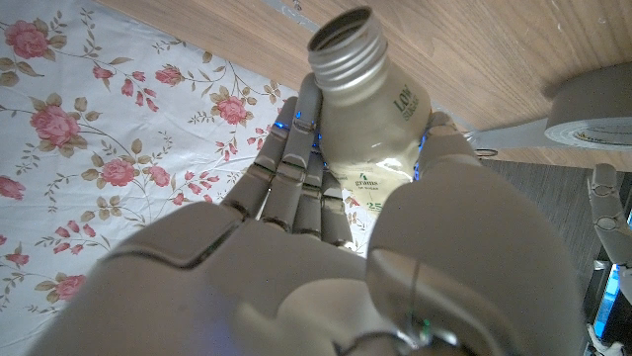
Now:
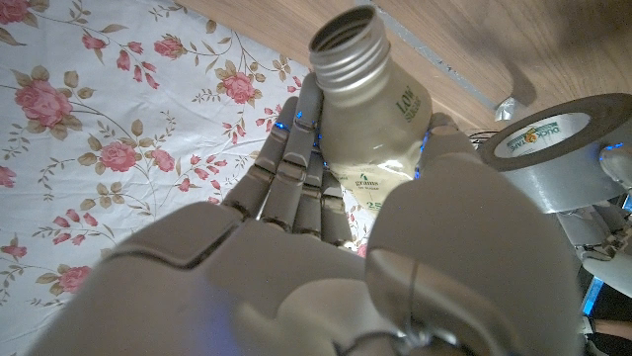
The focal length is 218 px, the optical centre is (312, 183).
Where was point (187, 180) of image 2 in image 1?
[181, 194]
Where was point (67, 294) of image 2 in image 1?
[62, 301]
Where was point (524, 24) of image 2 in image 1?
[467, 56]
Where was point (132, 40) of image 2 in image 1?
[136, 70]
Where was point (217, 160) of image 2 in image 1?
[210, 176]
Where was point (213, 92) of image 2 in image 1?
[208, 114]
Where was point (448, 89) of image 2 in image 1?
hidden
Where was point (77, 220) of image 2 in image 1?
[77, 230]
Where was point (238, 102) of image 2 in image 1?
[231, 123]
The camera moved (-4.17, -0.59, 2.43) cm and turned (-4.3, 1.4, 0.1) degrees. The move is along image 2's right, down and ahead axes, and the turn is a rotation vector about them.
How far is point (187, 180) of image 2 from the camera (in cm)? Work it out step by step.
In image 1: (181, 194)
Lens distortion: small
Without the rotation = (181, 194) rotated by (4.3, -1.4, -0.1) degrees = (174, 178)
Disparity in x = 174 − 187 = -13 px
Pixels from centre = 174 − 312 = -138 px
Depth = (focal length × move right − pixels from centre × move ahead) / disparity = (218 × (-4.17) − (-138) × 2.43) / (-13) = (-909.06 − (-335.34)) / (-13) = -573.72 / (-13) = 44.1 cm
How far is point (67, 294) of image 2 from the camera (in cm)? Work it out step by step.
In image 1: (62, 301)
Lens distortion: small, but non-square pixels can throw off triangulation
Depth by eye ≈ 38.4 cm
